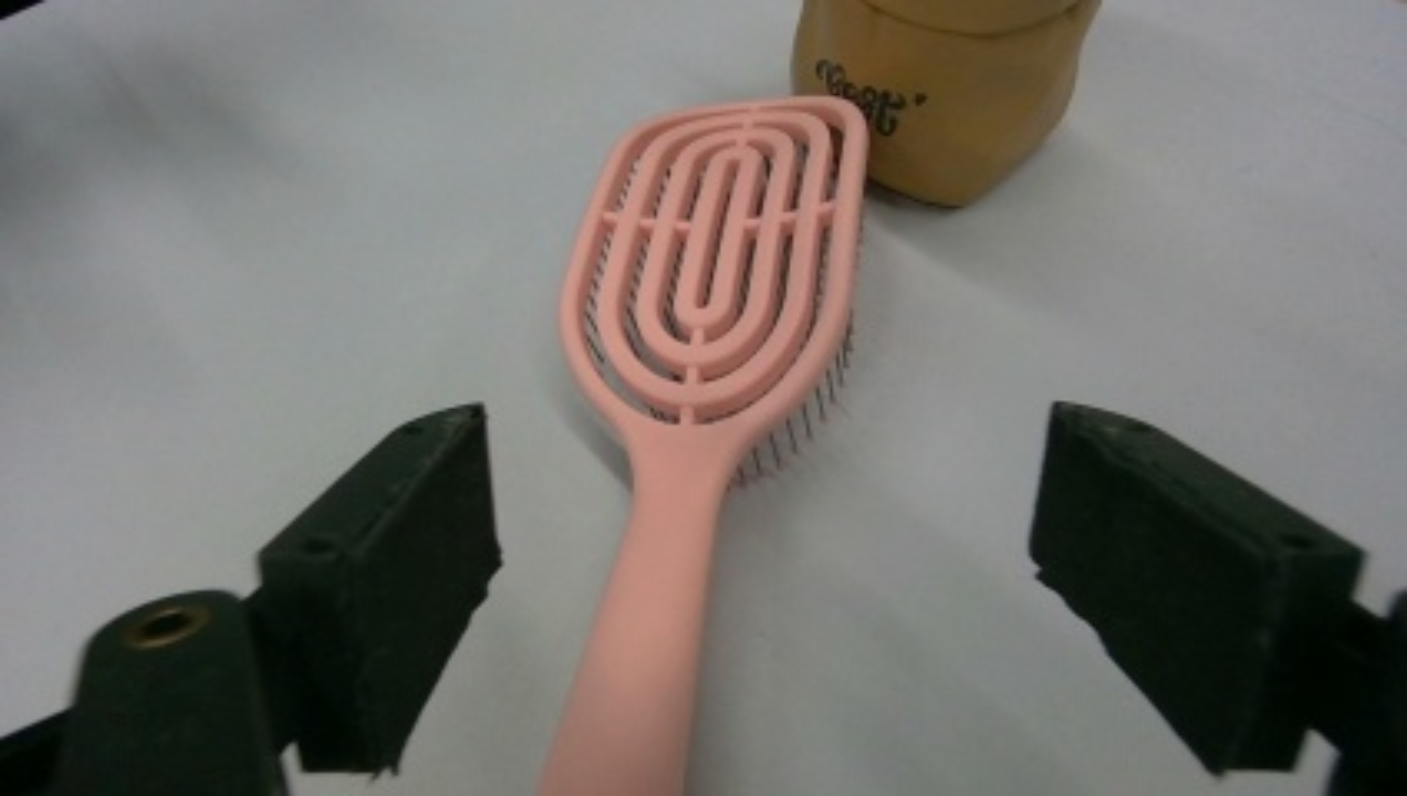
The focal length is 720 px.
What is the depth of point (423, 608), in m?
0.08
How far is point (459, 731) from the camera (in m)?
0.16
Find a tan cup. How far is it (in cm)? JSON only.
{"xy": [954, 71], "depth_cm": 18.2}
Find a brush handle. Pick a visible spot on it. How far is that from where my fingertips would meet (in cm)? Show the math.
Where the fingertips would meet: pixel (759, 439), depth ≈ 11.2 cm
Brush handle: pixel (618, 754), depth ≈ 12.1 cm
Forward = object depth - fingertip depth = 12.1 - 11.2 = 0.9 cm
Right of the fingertips ≈ -2.3 cm
Down from the fingertips ≈ 5.4 cm
Distance = sqrt(forward^2 + right^2 + down^2) = sqrt(0.9^2 + (-2.3)^2 + 5.4^2) = 5.9 cm
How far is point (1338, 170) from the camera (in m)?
0.21
